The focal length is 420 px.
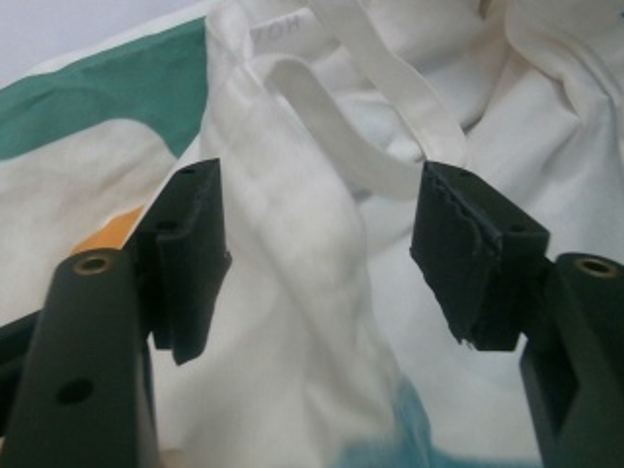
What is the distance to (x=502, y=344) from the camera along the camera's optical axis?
8.9cm

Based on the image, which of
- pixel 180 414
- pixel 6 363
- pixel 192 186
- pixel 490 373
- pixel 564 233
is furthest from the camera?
pixel 564 233

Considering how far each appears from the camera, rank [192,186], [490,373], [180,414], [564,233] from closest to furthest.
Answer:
[192,186] → [180,414] → [490,373] → [564,233]

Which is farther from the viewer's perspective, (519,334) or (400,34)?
(400,34)

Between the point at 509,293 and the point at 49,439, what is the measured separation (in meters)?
0.08

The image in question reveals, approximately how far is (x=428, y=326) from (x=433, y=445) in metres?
0.05

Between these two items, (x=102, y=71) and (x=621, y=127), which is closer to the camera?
(x=102, y=71)

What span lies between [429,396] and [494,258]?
12.2cm

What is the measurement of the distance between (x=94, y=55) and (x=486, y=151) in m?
0.22

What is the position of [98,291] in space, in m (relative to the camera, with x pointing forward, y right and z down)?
(0.069, -0.036, 0.010)

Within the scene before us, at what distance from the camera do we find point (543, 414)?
7.2 cm

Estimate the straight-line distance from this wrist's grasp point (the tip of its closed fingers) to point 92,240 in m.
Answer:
0.13

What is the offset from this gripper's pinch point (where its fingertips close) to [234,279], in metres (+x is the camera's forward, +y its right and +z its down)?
(0.087, -0.036, 0.026)

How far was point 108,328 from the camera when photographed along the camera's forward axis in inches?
2.42

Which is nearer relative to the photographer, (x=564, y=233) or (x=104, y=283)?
(x=104, y=283)

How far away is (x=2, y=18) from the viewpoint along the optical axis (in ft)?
0.92

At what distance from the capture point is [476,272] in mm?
87

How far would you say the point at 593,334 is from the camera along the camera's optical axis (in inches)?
2.46

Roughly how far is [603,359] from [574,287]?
0.02 metres

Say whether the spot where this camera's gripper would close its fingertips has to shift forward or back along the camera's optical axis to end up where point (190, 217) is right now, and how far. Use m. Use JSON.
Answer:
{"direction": "back", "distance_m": 0.024}

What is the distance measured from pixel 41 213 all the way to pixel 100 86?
0.07 metres

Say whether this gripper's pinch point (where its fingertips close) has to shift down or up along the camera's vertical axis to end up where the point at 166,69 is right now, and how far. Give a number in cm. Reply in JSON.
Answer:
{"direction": "up", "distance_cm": 8.6}

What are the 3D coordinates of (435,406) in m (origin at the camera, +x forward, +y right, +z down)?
(0.182, 0.052, 0.074)

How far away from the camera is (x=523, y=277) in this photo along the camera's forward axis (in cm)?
8.3

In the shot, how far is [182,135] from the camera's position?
0.23 metres

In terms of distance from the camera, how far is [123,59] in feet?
0.71

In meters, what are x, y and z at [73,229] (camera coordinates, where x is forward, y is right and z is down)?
(0.198, -0.115, -0.002)
